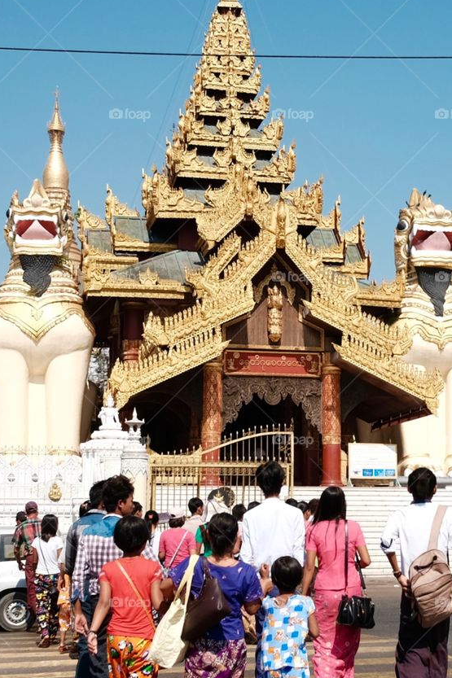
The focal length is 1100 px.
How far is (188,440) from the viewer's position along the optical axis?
29.6m

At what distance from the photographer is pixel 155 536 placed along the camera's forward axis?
45.0 ft

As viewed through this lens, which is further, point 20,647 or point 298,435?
point 298,435

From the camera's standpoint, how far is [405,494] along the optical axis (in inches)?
1001

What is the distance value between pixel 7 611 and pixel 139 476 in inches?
301

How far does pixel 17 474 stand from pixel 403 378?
10722 mm

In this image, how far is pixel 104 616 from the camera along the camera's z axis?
6240 millimetres

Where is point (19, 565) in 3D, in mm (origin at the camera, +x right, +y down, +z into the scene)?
(-2310, 2526, 12244)

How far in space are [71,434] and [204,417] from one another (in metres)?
4.02

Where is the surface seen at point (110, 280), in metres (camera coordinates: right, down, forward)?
(-3.12, -1.58, 29.91)

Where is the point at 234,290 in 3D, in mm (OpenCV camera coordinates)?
(196, -1147, 26539)

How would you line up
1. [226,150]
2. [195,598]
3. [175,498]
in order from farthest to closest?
[226,150]
[175,498]
[195,598]

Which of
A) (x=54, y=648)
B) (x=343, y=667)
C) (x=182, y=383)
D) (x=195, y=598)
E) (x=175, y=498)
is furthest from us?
(x=182, y=383)

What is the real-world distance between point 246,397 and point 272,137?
11.8 metres

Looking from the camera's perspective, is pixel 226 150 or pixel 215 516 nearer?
pixel 215 516

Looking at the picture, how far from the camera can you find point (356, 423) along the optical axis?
33.2 meters

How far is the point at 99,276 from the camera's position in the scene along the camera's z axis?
97.7 ft

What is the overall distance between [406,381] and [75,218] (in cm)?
1281

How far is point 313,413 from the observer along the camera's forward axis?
2752 cm

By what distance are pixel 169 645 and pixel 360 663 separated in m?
4.19

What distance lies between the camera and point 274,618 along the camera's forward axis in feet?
19.7

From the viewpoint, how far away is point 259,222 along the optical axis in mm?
28107

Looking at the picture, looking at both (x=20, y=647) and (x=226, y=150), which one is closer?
(x=20, y=647)
